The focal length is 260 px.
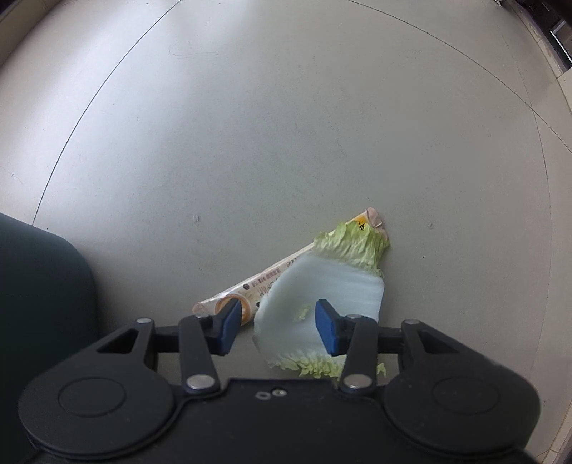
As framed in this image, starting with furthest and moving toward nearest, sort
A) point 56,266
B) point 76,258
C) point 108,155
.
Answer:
1. point 108,155
2. point 76,258
3. point 56,266

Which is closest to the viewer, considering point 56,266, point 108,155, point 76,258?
point 56,266

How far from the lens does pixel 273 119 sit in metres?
0.212

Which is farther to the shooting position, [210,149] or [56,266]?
[210,149]

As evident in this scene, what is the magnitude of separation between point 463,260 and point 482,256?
0.032 m

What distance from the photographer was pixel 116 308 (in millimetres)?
180

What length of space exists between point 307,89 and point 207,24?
16.2cm

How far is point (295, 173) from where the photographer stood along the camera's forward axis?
0.677 feet

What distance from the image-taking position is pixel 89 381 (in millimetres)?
46

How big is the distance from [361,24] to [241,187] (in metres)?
0.289

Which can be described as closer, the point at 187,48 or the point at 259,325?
the point at 259,325

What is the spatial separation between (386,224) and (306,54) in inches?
7.74

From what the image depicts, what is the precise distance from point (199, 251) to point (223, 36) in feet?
0.783

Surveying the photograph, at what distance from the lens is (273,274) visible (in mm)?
186

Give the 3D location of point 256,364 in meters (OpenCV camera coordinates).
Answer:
(-0.018, 0.092, 0.184)

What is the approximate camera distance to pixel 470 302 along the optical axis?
0.207m

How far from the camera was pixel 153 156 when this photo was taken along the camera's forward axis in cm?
19.9

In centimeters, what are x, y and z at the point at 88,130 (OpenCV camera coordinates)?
(-19.3, -11.4, 19.7)

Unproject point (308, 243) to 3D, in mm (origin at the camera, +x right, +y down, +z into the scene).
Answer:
(21, 0, 197)

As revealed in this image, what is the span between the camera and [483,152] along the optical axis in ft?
0.775

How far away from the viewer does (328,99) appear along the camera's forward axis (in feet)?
0.723

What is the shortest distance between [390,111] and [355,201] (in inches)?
4.45

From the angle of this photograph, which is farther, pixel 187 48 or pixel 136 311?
pixel 187 48
